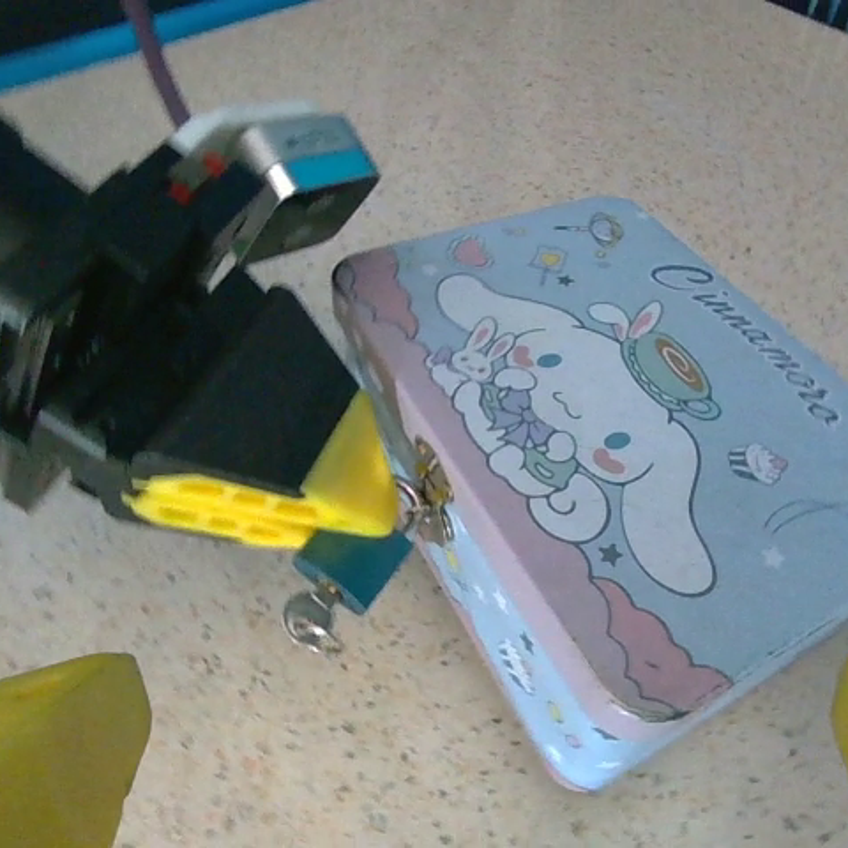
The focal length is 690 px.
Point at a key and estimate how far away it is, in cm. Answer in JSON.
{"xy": [313, 619], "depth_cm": 18.4}
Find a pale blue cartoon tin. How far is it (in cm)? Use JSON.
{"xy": [688, 460], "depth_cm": 19.8}
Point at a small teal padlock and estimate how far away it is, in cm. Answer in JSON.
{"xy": [348, 562], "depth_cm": 18.6}
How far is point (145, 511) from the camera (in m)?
0.179
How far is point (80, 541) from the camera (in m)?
0.269
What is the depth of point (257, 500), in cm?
17.6
